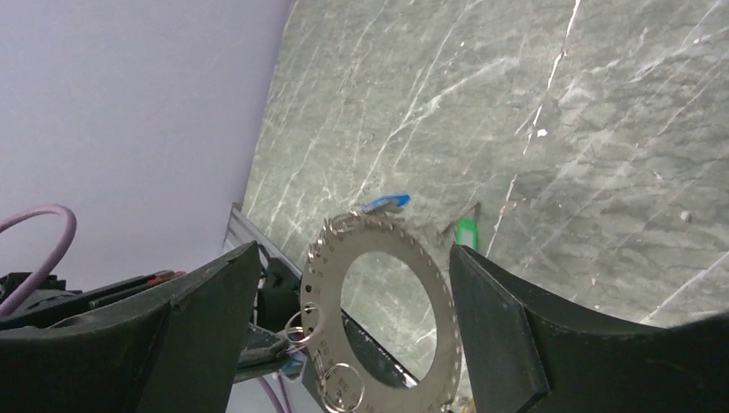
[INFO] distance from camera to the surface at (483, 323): 10.4 centimetres
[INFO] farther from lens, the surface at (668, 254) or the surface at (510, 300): the surface at (668, 254)
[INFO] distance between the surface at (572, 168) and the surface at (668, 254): 8.3 centimetres
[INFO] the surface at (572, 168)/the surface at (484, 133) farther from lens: the surface at (484, 133)
